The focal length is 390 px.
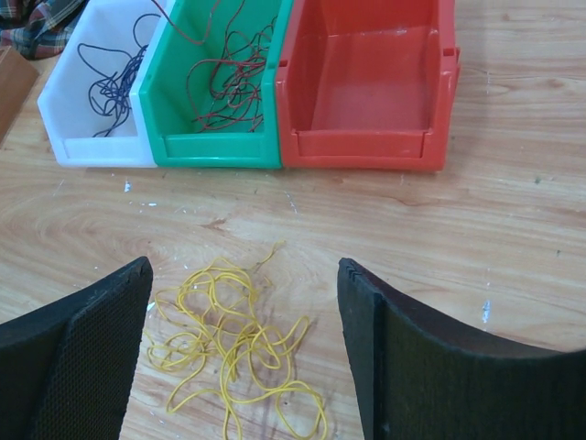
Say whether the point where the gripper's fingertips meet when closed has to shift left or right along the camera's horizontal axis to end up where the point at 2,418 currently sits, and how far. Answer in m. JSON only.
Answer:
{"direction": "left", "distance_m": 0.029}

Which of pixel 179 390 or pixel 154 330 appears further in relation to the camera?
pixel 154 330

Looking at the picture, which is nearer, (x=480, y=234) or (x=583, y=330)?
(x=583, y=330)

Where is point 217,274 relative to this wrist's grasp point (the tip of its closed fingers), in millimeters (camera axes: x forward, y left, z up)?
(174, 45, -26)

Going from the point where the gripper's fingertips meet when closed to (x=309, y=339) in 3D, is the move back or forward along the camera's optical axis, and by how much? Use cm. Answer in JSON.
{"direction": "forward", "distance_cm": 13.6}

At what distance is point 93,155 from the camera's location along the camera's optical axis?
36.7 cm

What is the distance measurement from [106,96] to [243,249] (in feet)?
0.81

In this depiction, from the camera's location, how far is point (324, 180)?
0.34m

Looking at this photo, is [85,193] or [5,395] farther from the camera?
[85,193]

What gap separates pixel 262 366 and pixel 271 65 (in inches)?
8.77

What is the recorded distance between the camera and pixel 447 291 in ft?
0.91

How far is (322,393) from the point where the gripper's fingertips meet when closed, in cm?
15.9

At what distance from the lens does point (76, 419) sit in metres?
0.08

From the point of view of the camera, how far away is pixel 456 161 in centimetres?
31.4

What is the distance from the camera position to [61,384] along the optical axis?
7.8cm

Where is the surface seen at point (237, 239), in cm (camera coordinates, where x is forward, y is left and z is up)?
(33.2, 4.7, -1.7)

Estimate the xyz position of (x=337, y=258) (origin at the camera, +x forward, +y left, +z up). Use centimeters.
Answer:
(30.4, -3.3, -3.0)

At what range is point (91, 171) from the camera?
41.0 cm

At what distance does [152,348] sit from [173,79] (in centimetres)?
23.6

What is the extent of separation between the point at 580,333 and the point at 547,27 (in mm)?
251

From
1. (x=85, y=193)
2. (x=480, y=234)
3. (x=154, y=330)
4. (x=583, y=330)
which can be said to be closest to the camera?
(x=583, y=330)

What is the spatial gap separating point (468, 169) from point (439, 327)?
0.25m

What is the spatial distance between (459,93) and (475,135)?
0.04 metres

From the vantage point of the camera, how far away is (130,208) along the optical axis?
1.231 ft

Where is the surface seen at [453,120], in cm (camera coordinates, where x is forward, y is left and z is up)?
(33.0, -13.0, 8.1)

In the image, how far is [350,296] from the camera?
131mm

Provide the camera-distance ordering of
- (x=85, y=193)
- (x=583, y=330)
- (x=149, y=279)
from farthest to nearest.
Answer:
(x=85, y=193)
(x=583, y=330)
(x=149, y=279)
